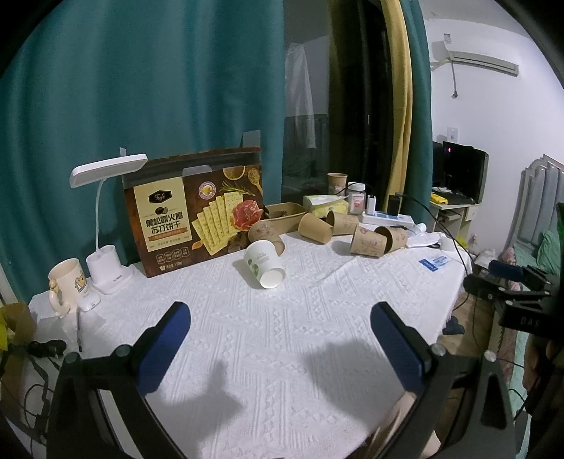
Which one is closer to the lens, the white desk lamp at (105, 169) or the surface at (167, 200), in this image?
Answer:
The white desk lamp at (105, 169).
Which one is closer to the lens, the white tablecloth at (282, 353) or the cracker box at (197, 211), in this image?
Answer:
The white tablecloth.
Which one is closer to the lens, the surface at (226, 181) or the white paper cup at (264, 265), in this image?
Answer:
The white paper cup at (264, 265).
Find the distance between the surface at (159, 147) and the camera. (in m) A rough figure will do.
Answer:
0.45 meters.
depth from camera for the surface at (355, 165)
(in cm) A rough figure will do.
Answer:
123 centimeters.
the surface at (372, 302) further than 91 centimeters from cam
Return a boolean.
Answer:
False
